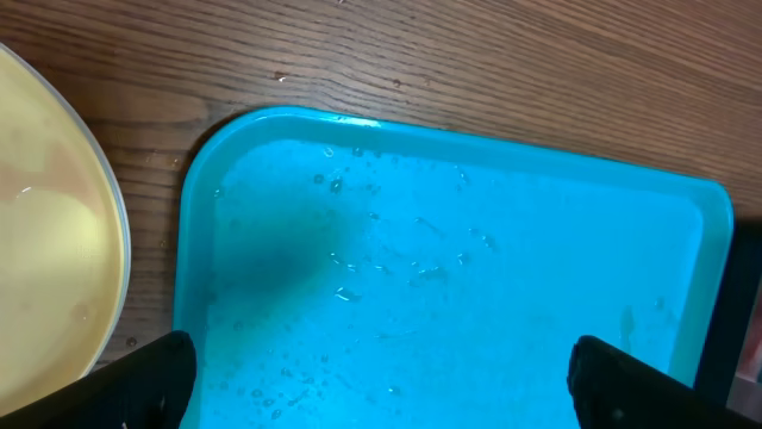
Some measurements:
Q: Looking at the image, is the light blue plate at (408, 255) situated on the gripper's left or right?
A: Going by the photo, right.
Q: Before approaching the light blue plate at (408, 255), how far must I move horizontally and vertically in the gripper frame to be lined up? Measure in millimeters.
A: You'd move 15 millimeters to the right and 50 millimeters down.
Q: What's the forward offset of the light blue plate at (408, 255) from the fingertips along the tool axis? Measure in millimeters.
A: About 125 millimeters.
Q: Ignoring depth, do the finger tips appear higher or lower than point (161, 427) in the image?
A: In the image, the finger tips appear higher than point (161, 427).
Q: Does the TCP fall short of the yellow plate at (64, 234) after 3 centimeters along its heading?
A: yes
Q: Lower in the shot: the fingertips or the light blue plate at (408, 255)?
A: The fingertips are lower in the shot.
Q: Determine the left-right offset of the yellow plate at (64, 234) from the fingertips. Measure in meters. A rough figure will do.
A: Should be 0.13 meters to the left.
